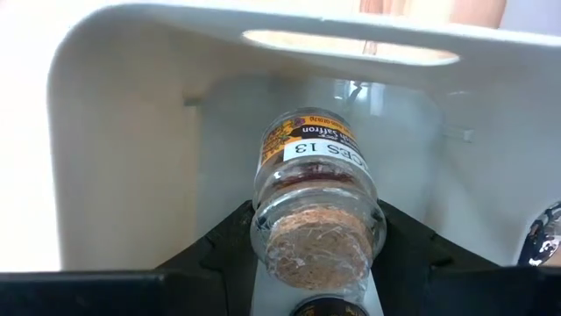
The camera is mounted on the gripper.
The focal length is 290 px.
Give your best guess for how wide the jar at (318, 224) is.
0.036m
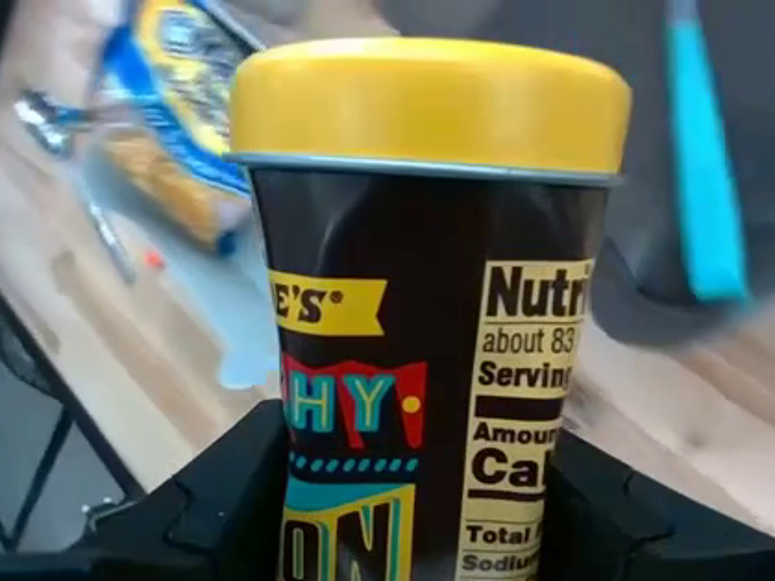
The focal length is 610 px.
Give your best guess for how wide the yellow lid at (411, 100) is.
0.011m
